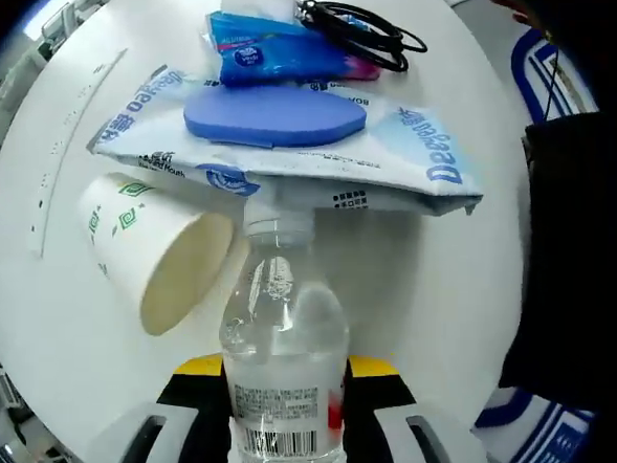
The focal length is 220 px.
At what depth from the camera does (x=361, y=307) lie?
142mm

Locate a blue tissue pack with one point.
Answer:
(276, 58)

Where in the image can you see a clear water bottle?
(283, 333)

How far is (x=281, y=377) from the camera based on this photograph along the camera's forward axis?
67 millimetres

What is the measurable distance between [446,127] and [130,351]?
0.346 meters

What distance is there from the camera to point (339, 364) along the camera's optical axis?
0.077m

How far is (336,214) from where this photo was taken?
0.474 feet

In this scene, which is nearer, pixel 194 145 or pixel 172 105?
pixel 194 145

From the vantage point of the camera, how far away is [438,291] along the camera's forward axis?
0.145 meters

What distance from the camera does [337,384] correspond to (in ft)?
0.242

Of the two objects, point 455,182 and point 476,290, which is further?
point 476,290

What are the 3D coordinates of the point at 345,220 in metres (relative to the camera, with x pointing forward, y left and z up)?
(0.145, -0.024, 0.007)

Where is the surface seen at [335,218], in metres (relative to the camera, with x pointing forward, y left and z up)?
(0.144, -0.018, 0.009)

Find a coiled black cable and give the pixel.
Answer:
(368, 32)

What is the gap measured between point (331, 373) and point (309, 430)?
0.027m

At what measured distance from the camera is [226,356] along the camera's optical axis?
0.076 m

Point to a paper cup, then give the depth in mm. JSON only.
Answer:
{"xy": [150, 259], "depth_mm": 74}

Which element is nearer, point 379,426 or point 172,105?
point 379,426

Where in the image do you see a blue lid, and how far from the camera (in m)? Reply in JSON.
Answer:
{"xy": [276, 117], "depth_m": 0.094}

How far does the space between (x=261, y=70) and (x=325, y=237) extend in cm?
12.0

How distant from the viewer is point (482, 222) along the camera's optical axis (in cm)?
15.1

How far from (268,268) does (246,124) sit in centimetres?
6.4
